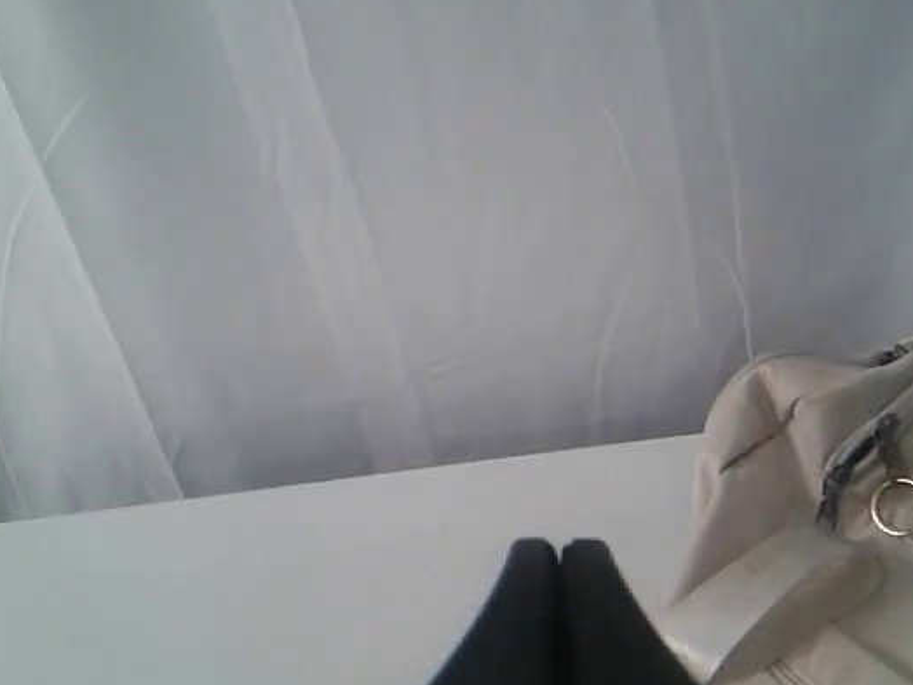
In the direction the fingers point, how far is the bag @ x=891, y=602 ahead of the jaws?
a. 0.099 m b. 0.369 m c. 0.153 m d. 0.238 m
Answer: d
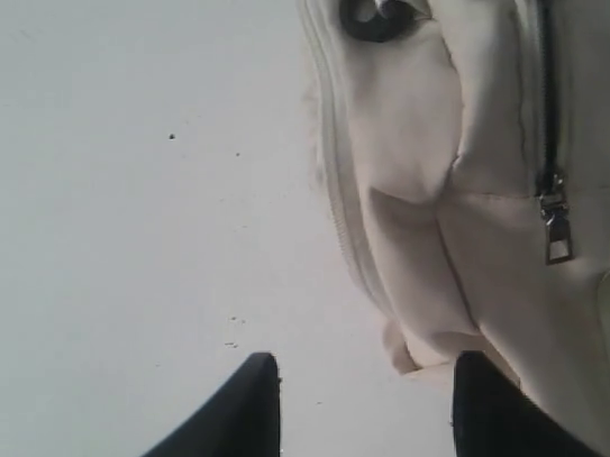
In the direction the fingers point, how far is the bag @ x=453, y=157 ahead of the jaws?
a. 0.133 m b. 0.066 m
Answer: a
